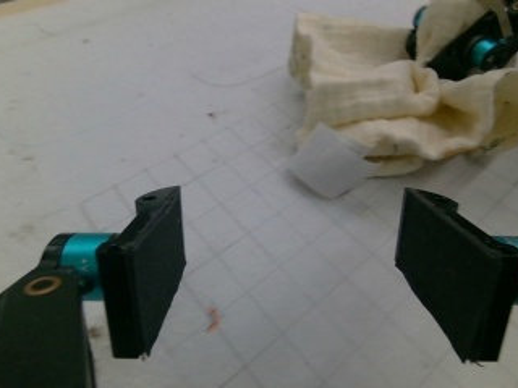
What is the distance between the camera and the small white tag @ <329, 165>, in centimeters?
19.2
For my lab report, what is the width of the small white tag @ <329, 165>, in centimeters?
3.7
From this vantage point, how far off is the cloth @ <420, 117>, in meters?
0.193
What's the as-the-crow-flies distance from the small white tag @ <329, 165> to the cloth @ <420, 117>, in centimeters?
5.7
